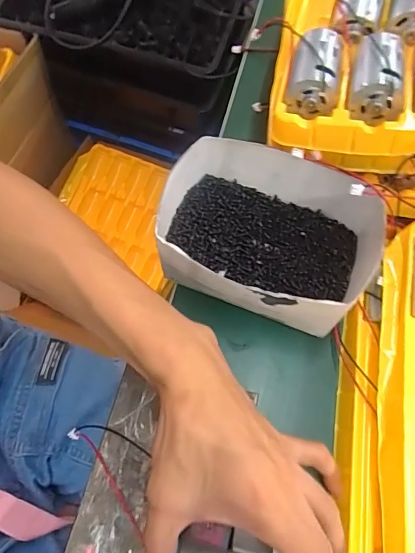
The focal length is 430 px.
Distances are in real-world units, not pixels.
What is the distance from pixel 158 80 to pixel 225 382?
0.64m

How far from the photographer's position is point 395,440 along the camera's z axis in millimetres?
268

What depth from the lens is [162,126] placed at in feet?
2.81

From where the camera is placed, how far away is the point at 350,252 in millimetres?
339

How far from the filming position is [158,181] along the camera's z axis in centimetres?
88.3

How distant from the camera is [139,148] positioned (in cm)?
94.8

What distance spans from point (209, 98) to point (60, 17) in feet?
1.13

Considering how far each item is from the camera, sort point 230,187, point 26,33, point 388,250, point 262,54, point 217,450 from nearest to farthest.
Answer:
point 217,450 → point 388,250 → point 230,187 → point 262,54 → point 26,33

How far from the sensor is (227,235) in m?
0.35

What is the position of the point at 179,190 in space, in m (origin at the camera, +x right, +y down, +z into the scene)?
(-0.021, -0.067, 0.330)

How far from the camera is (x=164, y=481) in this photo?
0.24 meters

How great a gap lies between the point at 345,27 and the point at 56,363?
1.293 ft

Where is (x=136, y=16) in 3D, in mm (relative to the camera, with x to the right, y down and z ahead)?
(-129, -479, 777)

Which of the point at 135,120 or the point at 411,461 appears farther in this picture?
the point at 135,120

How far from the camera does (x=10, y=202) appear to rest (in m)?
0.29

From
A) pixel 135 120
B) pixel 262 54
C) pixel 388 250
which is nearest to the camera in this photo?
pixel 388 250

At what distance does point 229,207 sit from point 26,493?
305 mm

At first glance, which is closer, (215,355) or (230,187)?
(215,355)

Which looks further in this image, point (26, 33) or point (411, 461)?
point (26, 33)

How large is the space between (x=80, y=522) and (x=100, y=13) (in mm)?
820

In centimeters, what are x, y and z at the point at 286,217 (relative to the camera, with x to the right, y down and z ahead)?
(6.6, -5.0, 35.5)

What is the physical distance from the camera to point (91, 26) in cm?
80.1

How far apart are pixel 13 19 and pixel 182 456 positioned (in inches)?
32.95
